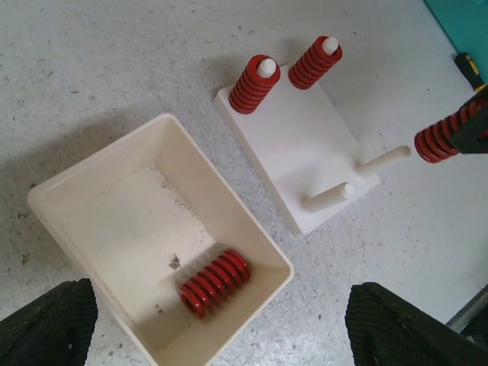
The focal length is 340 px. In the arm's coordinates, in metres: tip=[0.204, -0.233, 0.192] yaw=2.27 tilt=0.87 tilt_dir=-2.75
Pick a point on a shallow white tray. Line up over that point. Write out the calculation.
Shallow white tray: at (148, 200)
Where the gripper would land: (145, 311)
Offset right in the image ~ -0.004 m
Offset up in the image ~ 0.087 m
Image right, in the arm's axes = (cos(yaw), sin(yaw)) = (cos(2.27), sin(2.27)) = (-0.644, 0.765)
Image up, in the arm's axes = (-sin(yaw), cos(yaw)) = (-0.765, -0.644)
Move = offset right * image right + offset up * image up = -0.004 * (-0.644, 0.765) + 0.087 * (-0.765, -0.644) = (-0.064, -0.059) m
Goal = tip + move = (0.204, -0.233) + (-0.064, -0.059) = (0.140, -0.292) m
Distance to move = sqrt((-0.064)**2 + (-0.059)**2) = 0.087 m
Lined up before moving (within 0.02 m)? 0.087 >= 0.02, so no
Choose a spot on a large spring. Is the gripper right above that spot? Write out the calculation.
Large spring: at (260, 76)
Where the gripper would land: (145, 311)
Offset right in the image ~ 0.073 m
Offset up in the image ~ 0.183 m
Image right, in the arm's axes = (cos(yaw), sin(yaw)) = (cos(2.27), sin(2.27)) = (-0.644, 0.765)
Image up, in the arm's axes = (-sin(yaw), cos(yaw)) = (-0.765, -0.644)
Move = offset right * image right + offset up * image up = 0.073 * (-0.644, 0.765) + 0.183 * (-0.765, -0.644) = (-0.187, -0.062) m
Goal = tip + move = (0.204, -0.233) + (-0.187, -0.062) = (0.017, -0.295) m
Distance to move = sqrt((-0.187)**2 + (-0.062)**2) = 0.197 m
Lined up (within 0.02 m)? 0.197 >= 0.02, so no
